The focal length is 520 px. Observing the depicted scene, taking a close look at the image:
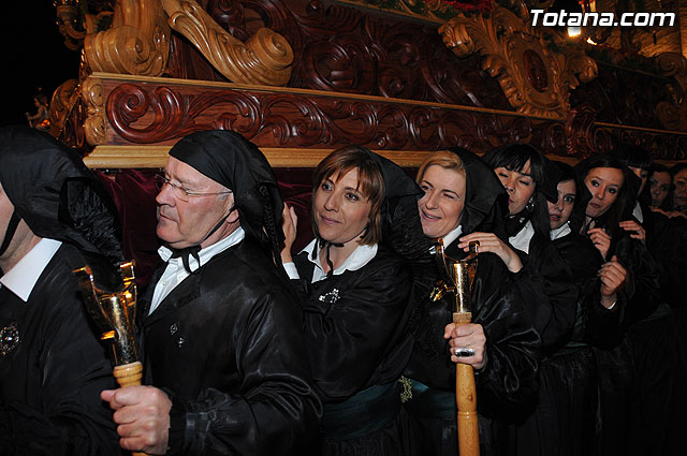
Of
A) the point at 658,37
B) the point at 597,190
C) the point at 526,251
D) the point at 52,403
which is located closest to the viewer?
the point at 52,403

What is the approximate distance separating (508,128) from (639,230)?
119 cm

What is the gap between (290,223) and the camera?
2.63 metres

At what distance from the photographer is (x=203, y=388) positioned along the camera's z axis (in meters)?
1.63

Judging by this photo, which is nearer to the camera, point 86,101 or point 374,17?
point 86,101

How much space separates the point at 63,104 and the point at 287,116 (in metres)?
1.62

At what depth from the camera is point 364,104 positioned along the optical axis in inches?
127

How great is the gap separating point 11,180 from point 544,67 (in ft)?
13.4

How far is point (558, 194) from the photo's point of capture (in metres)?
3.46

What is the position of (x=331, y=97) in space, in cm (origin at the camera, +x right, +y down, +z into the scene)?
(-7, -77, 308)

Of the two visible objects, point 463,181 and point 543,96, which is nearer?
point 463,181

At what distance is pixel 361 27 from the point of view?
3.36 meters

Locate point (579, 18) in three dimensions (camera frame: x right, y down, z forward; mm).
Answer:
(2288, -2033, 5086)

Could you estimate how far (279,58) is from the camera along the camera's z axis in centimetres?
279

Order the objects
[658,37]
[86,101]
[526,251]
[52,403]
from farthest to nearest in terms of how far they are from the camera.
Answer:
[658,37]
[526,251]
[86,101]
[52,403]

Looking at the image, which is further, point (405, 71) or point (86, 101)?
point (405, 71)

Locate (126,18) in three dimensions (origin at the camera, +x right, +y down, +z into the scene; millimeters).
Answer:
(-1016, -978, 2447)

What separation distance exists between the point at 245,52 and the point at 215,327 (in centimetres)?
166

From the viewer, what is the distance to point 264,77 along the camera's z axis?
2809 mm

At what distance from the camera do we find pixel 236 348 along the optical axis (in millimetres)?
1604

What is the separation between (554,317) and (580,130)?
88.7 inches

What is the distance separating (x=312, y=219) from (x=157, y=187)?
29.0 inches

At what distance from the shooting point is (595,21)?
541cm
